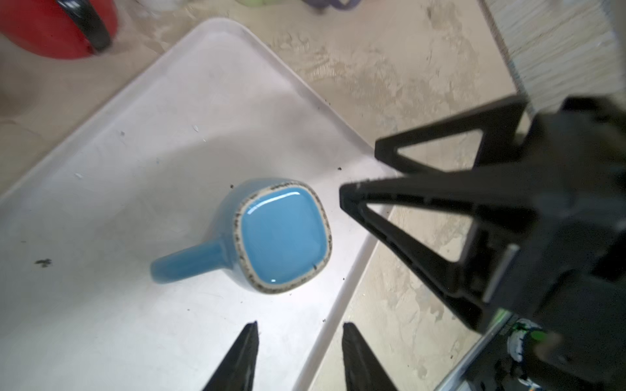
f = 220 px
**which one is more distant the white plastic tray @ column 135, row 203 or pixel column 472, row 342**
pixel column 472, row 342

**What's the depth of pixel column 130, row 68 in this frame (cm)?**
~20.0 cm

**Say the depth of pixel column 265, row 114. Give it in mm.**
~230 mm

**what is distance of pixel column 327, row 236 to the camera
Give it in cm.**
~12.1 cm

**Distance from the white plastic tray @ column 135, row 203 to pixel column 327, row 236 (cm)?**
~16.4 cm

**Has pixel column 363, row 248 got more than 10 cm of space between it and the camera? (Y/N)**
Y

